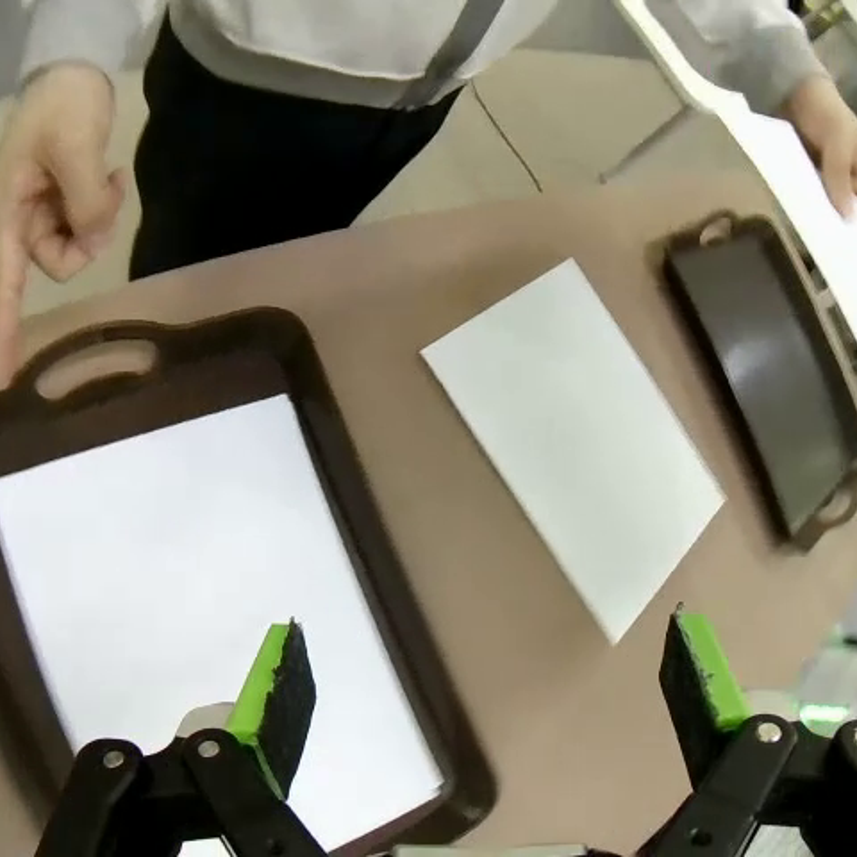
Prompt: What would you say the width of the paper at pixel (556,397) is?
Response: Probably around 29.9 centimetres.

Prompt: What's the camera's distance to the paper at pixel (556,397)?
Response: Roughly 56.3 centimetres from the viewpoint.

